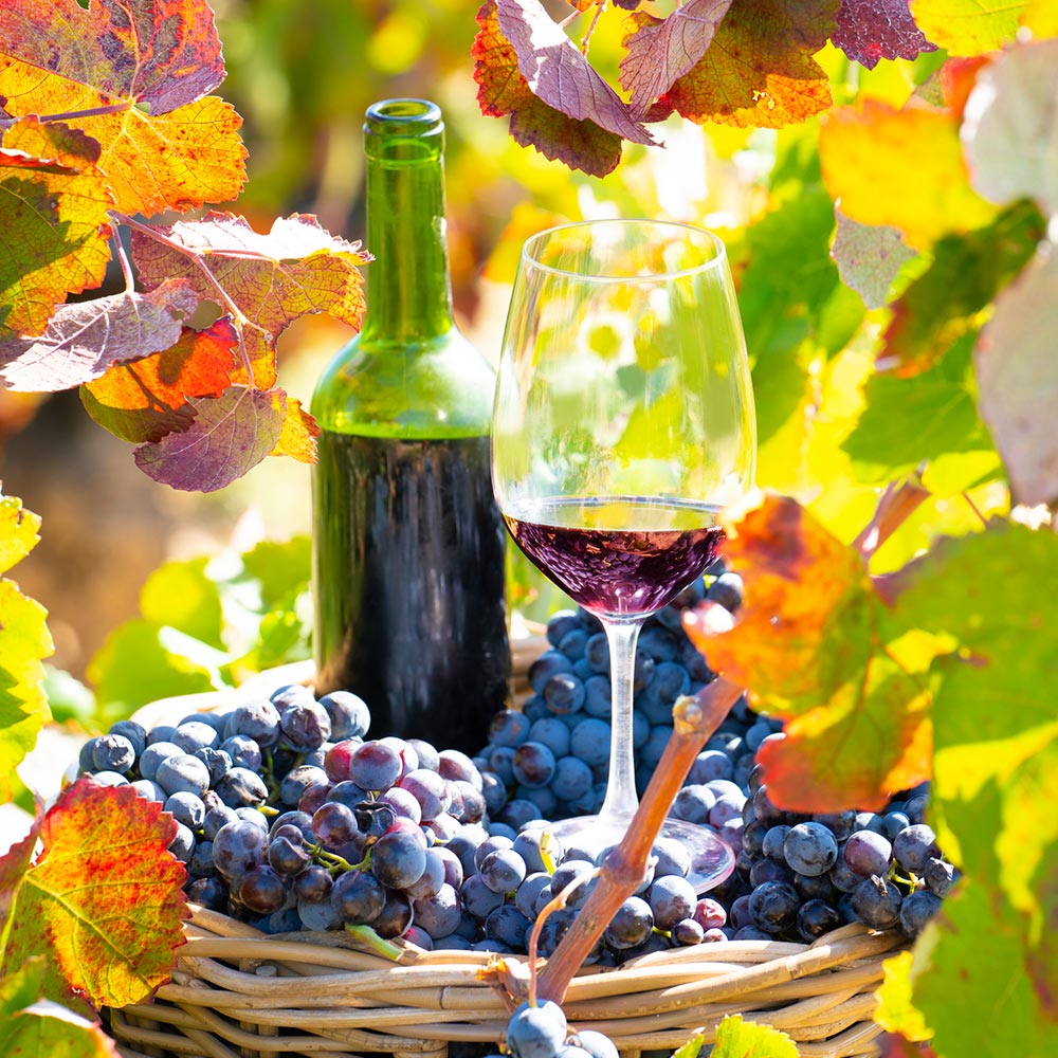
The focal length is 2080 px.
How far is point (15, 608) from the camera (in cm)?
54.2
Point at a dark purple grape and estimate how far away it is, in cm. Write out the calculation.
Location: (238, 849)
Endpoints: (222, 875), (253, 824)
Size in pixels = √((253 − 222)² + (875 − 824)²) = 60 px
Actual size ≈ 1.9 cm
Distance from the camera = focal length × actual size ÷ size in pixels = 2080 × 1.9 ÷ 60 = 65.9 cm
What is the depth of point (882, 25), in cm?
57.6
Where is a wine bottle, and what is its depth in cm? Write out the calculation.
Location: (407, 475)
Endpoints: (397, 99), (418, 734)
Size in pixels = √((418 − 397)² + (734 − 99)²) = 635 px
Actual size ≈ 25.4 cm
Distance from the camera = focal length × actual size ÷ size in pixels = 2080 × 25.4 ÷ 635 = 83.2 cm
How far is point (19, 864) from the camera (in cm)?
52.0
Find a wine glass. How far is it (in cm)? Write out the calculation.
Location: (624, 448)
Endpoints: (619, 220), (698, 887)
Size in pixels = √((698 − 619)² + (887 − 220)²) = 672 px
Actual size ≈ 23.2 cm
Distance from the camera = focal length × actual size ÷ size in pixels = 2080 × 23.2 ÷ 672 = 71.8 cm
